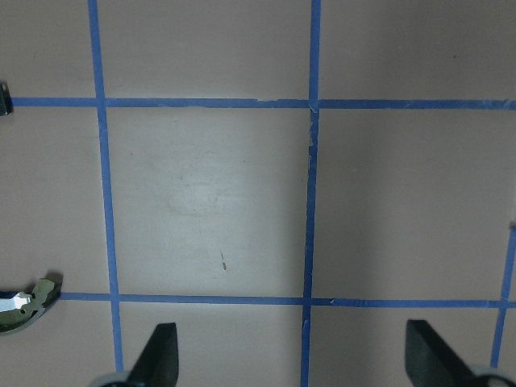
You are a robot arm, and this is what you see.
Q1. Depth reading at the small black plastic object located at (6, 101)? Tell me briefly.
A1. Roughly 41.8 cm from the viewpoint.

